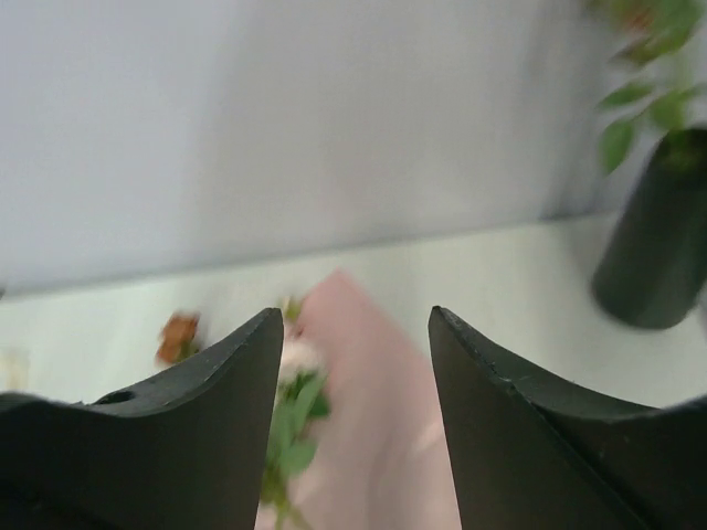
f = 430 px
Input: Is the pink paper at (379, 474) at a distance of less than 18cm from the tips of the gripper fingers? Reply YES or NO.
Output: NO
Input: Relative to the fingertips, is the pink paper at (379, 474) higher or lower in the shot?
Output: lower
